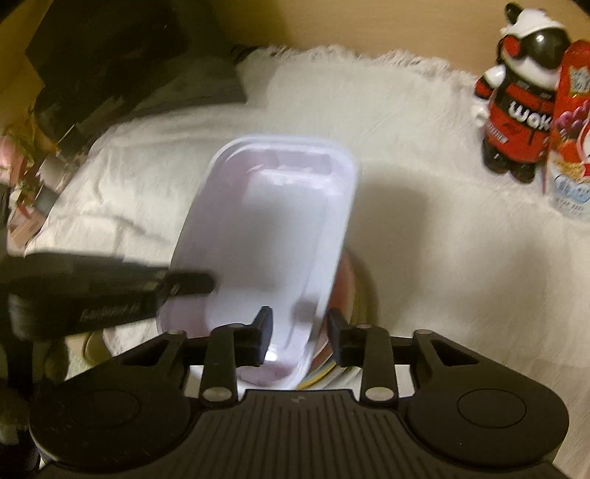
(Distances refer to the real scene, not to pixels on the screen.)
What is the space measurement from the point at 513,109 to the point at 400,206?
0.194 metres

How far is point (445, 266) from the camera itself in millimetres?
278

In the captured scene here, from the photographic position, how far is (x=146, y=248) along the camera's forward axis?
1.361ft

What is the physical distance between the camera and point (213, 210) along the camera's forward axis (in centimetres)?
18.7

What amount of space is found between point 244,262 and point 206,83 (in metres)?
0.353

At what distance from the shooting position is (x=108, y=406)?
0.138 feet

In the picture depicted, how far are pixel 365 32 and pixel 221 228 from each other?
1.213ft

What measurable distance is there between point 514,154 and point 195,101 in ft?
1.650

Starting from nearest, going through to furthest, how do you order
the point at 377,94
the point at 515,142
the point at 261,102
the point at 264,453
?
the point at 264,453, the point at 515,142, the point at 377,94, the point at 261,102

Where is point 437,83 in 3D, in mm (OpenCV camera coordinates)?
(210, -239, 316)

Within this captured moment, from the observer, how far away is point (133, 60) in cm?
36.0

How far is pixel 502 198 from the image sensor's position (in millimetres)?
284

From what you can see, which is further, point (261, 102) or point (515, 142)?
point (261, 102)

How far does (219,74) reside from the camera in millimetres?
348

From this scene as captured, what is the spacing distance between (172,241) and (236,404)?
39.5cm

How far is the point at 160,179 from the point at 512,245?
0.556 meters

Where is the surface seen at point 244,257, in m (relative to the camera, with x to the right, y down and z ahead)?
(-0.034, 0.009, 0.180)

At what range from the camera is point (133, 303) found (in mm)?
116

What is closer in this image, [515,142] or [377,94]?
[515,142]

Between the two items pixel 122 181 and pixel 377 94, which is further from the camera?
pixel 122 181

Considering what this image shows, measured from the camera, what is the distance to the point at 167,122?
1.571 feet

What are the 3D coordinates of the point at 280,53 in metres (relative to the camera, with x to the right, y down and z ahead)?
(-0.026, -0.325, 0.385)

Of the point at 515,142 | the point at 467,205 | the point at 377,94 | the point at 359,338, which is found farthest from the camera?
the point at 377,94
